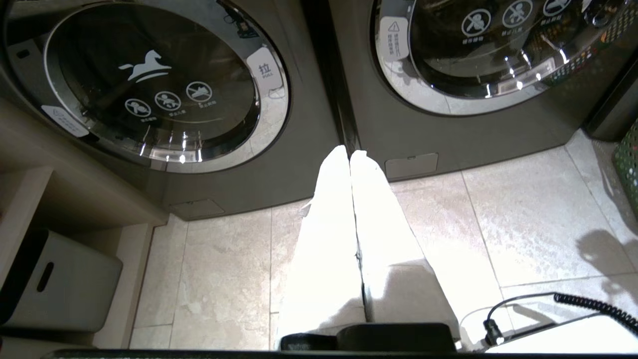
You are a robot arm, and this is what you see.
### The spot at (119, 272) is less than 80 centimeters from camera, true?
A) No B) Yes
A

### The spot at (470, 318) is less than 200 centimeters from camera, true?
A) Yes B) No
A

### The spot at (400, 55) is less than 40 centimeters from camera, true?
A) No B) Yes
A

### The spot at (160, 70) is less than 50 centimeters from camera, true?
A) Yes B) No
B

